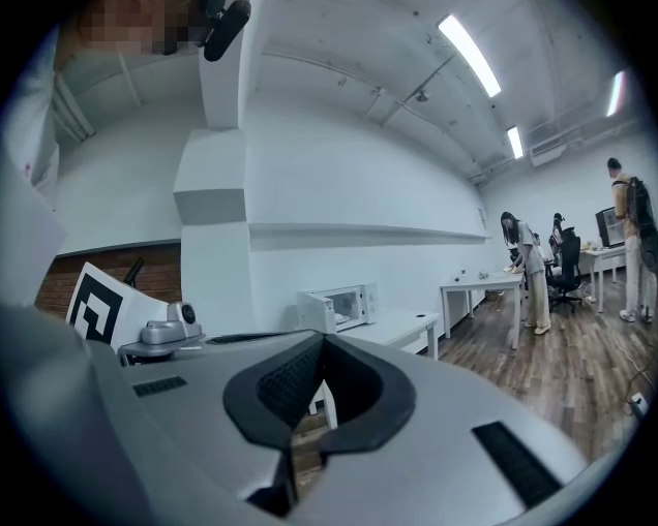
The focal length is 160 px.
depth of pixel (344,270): 1.30 metres
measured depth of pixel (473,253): 2.59 metres
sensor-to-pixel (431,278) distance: 1.80 metres
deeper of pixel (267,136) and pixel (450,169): pixel (450,169)
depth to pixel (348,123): 1.43 metres
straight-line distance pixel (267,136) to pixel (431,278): 2.35 metres
